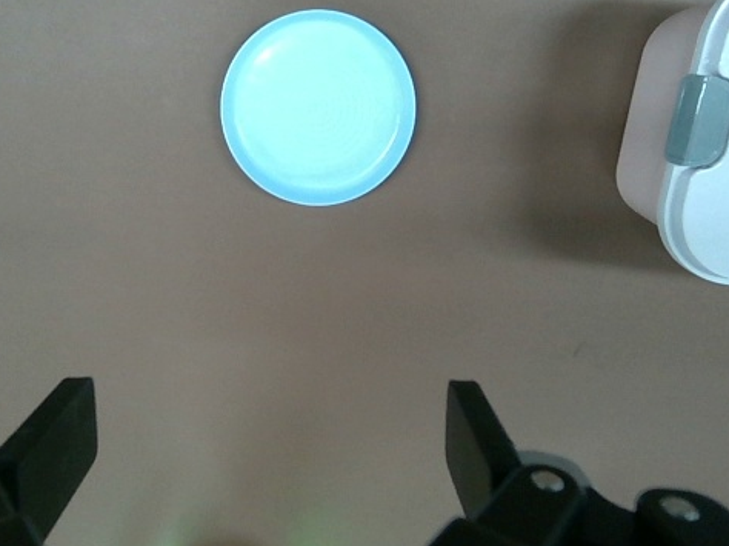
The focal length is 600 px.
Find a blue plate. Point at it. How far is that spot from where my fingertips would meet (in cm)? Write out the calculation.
Where the fingertips would meet: pixel (270, 413), depth ≈ 16.4 cm
Blue plate: pixel (319, 96), depth ≈ 57.3 cm
Forward = object depth − fingertip depth = 57.3 − 16.4 = 40.9 cm
Right of the fingertips ≈ 2.1 cm
Down from the fingertips ≈ -15.0 cm
Straight-line distance = √(forward² + right² + down²) = √(40.9² + 2.1² + (-15.0)²) = 43.6 cm
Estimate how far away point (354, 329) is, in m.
0.631
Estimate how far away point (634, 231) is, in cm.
59.4
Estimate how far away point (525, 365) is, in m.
0.630
